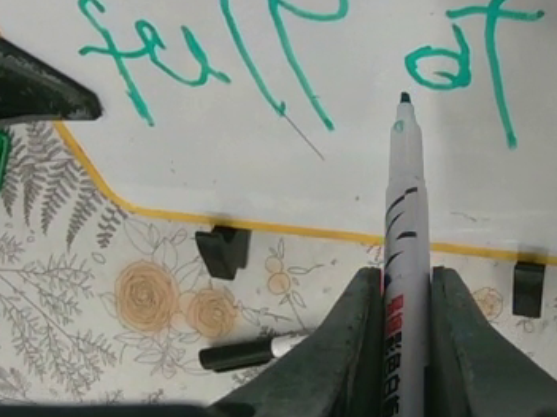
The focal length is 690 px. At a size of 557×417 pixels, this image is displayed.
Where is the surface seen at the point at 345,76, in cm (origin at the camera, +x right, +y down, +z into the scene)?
(2.4, -4.6, 23.9)

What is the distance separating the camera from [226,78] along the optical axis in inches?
10.25

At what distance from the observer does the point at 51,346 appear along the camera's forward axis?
425 mm

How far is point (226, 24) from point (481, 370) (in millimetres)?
177

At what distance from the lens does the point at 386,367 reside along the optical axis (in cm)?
11.6

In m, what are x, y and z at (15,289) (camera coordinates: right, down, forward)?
(-0.149, 0.047, 0.433)

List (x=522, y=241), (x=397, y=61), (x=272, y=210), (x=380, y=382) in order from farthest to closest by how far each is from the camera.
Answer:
(x=272, y=210)
(x=522, y=241)
(x=397, y=61)
(x=380, y=382)

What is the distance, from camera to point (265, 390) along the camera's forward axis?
0.281 feet

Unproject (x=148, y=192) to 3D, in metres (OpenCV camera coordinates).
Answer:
(-0.060, -0.008, 0.344)

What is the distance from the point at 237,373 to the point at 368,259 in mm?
97

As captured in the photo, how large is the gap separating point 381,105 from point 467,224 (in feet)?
0.241

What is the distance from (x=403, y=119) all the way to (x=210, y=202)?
0.175 meters

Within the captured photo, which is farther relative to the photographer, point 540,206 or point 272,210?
point 272,210

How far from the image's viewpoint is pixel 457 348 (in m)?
0.095

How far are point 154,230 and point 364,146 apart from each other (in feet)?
0.539

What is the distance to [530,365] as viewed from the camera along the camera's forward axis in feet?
0.290

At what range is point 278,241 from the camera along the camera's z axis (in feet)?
1.188

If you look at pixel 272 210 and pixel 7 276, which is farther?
pixel 7 276

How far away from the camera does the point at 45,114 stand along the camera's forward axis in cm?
30.6

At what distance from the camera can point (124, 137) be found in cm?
31.4

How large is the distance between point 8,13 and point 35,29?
0.39 inches

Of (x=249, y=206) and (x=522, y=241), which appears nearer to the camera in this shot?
(x=522, y=241)

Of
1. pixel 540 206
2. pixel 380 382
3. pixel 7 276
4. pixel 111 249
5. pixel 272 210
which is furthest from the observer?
pixel 7 276
